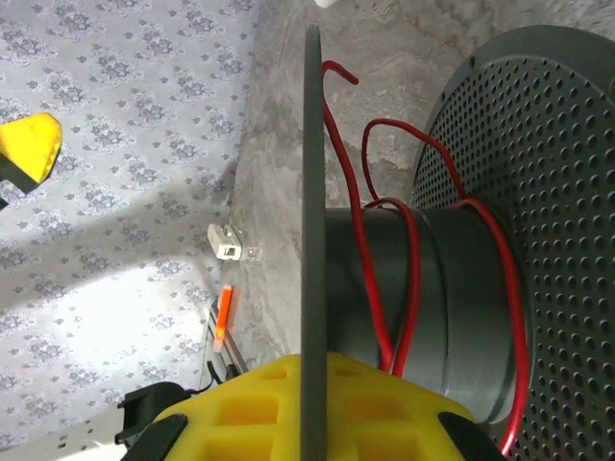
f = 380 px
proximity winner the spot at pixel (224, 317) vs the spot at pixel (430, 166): the spot at pixel (430, 166)
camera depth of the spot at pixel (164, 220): 72.6 centimeters
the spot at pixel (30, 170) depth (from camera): 33.0 centimeters
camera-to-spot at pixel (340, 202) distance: 33.8 centimeters
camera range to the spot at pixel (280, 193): 48.0 centimeters
